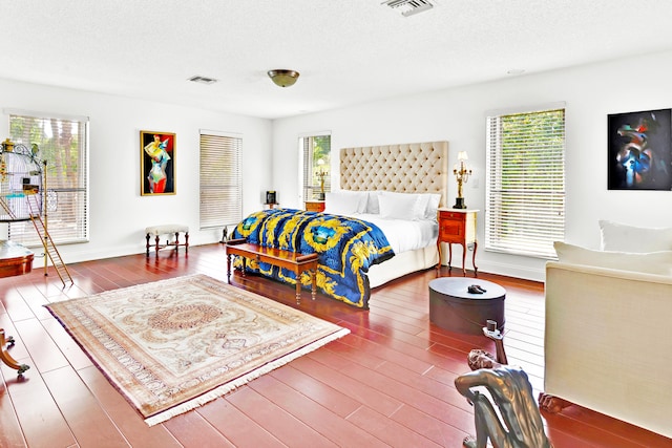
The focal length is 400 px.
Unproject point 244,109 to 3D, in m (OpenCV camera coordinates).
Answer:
(-1.67, -2.08, 7.25)

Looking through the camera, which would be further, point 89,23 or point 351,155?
point 351,155

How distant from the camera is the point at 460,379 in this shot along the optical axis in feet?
3.46

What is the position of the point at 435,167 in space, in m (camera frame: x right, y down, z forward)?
(1.42, -0.81, 5.71)

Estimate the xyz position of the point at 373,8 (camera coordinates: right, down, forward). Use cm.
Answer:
(28, -164, 304)

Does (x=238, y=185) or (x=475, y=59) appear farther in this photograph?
(x=238, y=185)

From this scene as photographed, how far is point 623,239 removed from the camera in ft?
9.36

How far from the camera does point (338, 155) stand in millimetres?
7195

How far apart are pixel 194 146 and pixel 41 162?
258 centimetres

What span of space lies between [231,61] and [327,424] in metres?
3.78

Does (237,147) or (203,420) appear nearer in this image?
(203,420)

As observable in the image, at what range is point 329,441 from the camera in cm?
189

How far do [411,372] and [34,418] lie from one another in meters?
2.09

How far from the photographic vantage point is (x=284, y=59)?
4230 millimetres

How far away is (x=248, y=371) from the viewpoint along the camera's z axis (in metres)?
2.54

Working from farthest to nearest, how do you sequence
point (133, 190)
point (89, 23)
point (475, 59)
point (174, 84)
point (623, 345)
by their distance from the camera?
point (133, 190)
point (174, 84)
point (475, 59)
point (89, 23)
point (623, 345)

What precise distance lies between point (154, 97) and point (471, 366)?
6.34 m

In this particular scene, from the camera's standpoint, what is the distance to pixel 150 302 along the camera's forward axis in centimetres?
390

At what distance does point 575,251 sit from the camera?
2.04 meters

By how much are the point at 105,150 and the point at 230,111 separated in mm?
2304

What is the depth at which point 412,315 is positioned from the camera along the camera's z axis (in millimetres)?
3658

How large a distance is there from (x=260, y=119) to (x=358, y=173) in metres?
2.79

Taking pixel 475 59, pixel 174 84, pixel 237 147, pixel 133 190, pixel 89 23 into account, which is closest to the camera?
pixel 89 23
